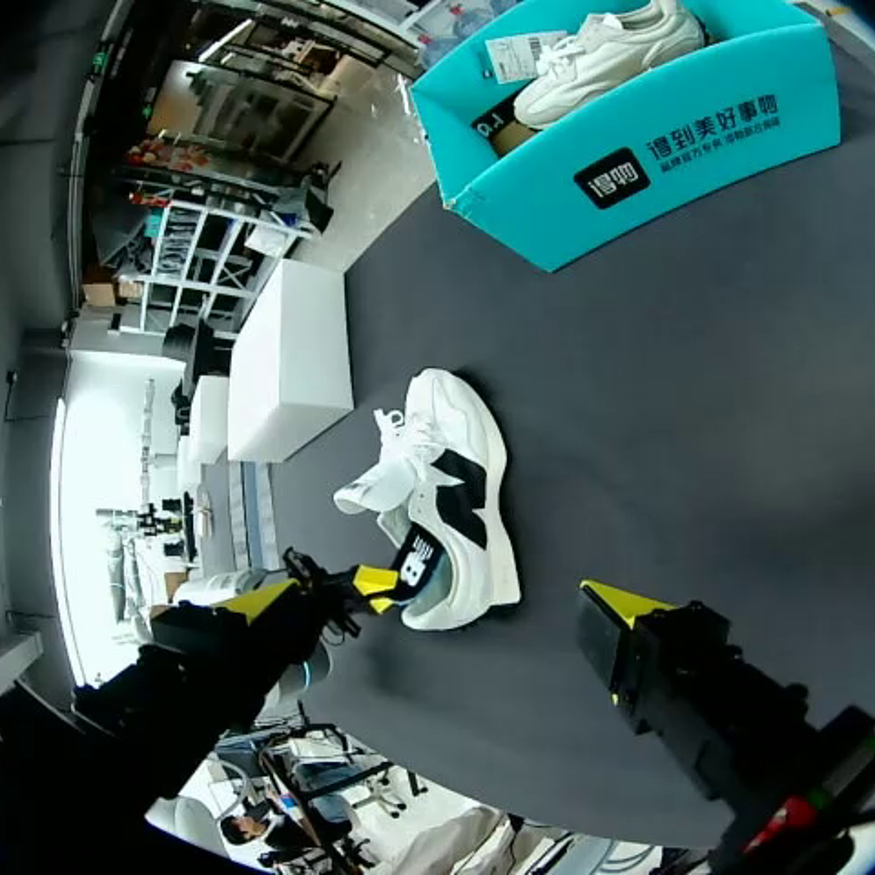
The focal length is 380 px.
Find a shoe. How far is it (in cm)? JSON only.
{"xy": [447, 442], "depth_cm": 40.0}
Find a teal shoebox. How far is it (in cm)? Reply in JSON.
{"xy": [542, 214], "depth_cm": 28.1}
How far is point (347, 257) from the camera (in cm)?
243.0
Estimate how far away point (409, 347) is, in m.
0.547
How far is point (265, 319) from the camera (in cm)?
65.3
